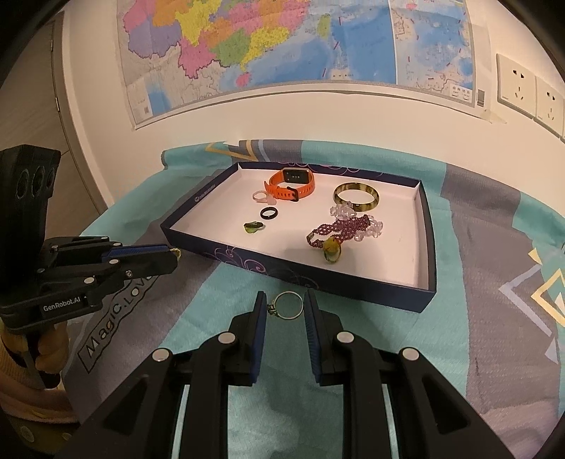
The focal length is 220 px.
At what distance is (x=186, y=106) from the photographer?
417 mm

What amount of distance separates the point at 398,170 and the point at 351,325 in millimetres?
269

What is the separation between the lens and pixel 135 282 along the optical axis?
21.5 cm

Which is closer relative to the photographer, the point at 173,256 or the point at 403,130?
the point at 173,256

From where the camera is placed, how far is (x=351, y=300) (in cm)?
17.2

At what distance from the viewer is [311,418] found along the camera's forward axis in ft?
0.352

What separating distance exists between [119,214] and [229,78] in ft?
1.177

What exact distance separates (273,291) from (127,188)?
42.16 inches

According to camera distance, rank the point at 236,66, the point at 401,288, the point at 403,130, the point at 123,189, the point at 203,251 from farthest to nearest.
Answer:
the point at 123,189 → the point at 236,66 → the point at 403,130 → the point at 203,251 → the point at 401,288

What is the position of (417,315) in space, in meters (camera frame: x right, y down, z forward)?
(0.112, 0.060, 0.149)

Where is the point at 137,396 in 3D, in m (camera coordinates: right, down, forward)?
(-0.048, 0.050, 0.045)

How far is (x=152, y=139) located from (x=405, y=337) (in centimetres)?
78.0

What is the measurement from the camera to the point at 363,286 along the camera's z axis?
0.156 m

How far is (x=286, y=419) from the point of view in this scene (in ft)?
0.356

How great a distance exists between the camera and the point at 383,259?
19.7cm

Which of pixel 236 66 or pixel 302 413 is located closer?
pixel 302 413

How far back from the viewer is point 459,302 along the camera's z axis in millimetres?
145

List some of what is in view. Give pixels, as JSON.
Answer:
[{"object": "wall map", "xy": [283, 39]}, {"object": "small stone", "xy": [271, 309]}]
